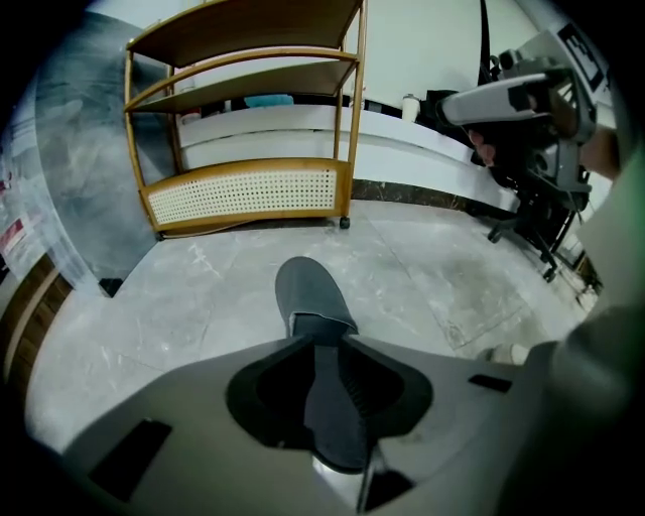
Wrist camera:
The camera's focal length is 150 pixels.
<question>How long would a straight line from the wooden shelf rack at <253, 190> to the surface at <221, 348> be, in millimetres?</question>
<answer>Around 357 mm.</answer>
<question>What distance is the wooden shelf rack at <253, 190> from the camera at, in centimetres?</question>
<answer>35.7 cm.</answer>
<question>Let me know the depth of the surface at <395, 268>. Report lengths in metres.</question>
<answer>Its depth is about 0.340 m.</answer>
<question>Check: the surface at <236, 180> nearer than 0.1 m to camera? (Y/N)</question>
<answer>N</answer>
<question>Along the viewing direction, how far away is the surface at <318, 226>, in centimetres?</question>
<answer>47.6 cm from the camera.</answer>
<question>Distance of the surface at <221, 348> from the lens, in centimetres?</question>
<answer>It's about 18.5 cm away.</answer>
